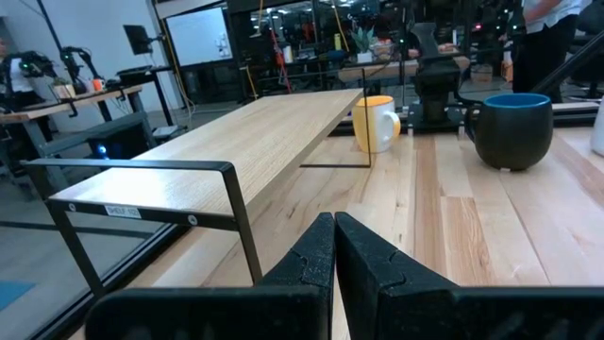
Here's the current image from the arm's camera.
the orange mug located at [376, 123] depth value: 588 mm.
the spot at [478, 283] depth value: 295 mm.
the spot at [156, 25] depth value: 4782 mm.
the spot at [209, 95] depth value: 5151 mm.
